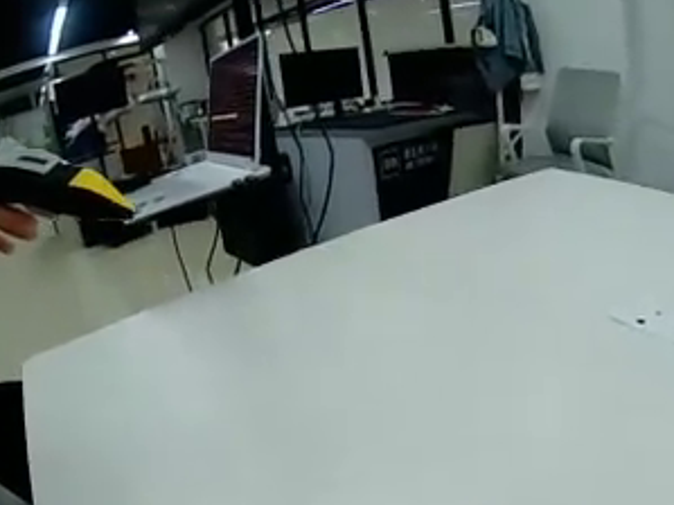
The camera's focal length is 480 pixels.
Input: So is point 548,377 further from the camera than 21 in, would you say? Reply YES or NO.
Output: NO
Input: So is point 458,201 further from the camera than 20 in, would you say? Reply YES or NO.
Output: YES
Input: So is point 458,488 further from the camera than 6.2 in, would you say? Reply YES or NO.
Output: YES
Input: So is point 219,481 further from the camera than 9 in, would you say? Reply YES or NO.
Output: YES
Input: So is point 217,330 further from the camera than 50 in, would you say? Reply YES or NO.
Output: NO
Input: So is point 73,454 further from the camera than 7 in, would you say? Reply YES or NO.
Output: YES
